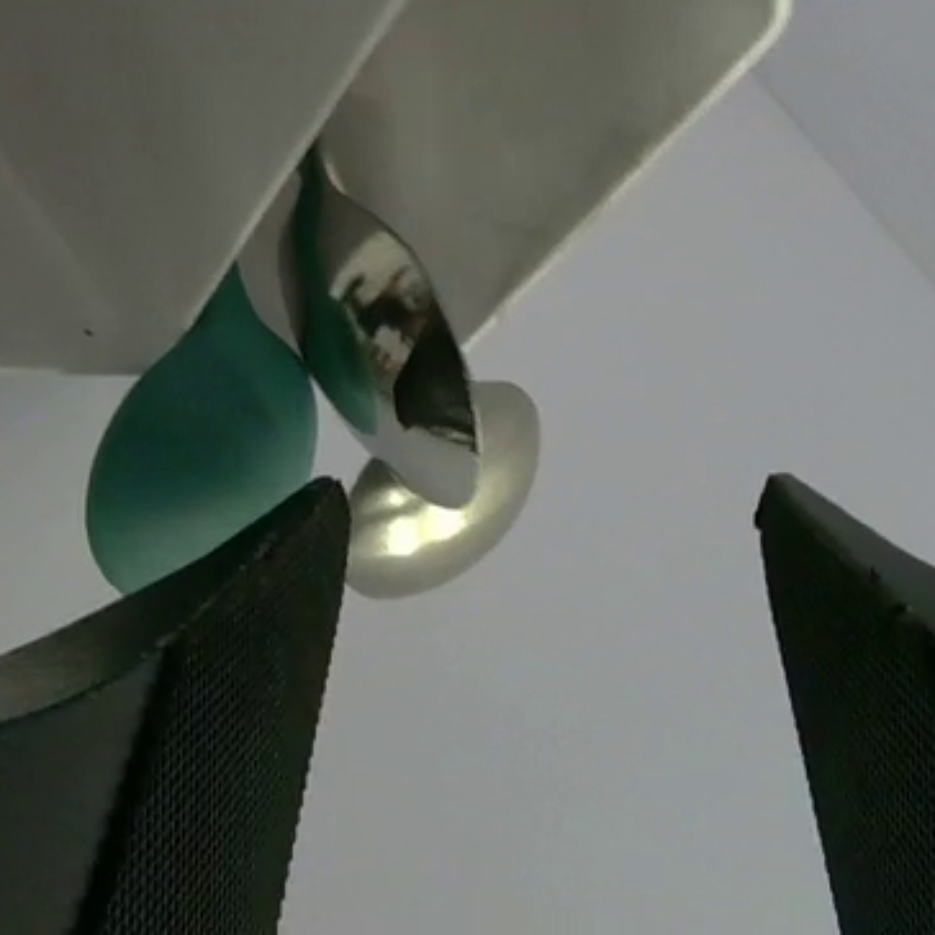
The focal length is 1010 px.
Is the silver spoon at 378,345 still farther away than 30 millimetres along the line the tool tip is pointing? No
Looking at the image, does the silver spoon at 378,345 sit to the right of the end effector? No
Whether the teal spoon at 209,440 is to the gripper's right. No
